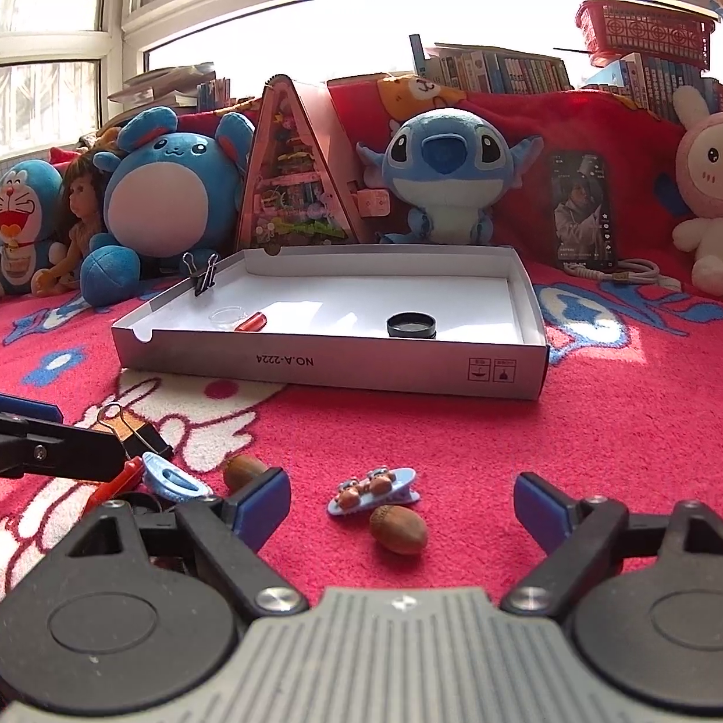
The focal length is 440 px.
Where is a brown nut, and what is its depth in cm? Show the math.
Pixel: (399, 529)
Edge pixels: (370, 517), (427, 542)
Size in the image = sqrt((427 - 370)^2 + (542 - 517)^2) = 62 px
Physical size ≈ 2.3 cm
Depth = focal length * physical size / size in the image = 440 * 2.3 / 62 = 16.3 cm
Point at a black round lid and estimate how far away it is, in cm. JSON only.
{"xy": [406, 324], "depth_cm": 30.6}
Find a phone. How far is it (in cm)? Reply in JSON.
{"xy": [584, 240], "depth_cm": 47.9}
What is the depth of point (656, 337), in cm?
30.5
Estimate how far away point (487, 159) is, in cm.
42.1
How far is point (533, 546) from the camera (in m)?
0.154
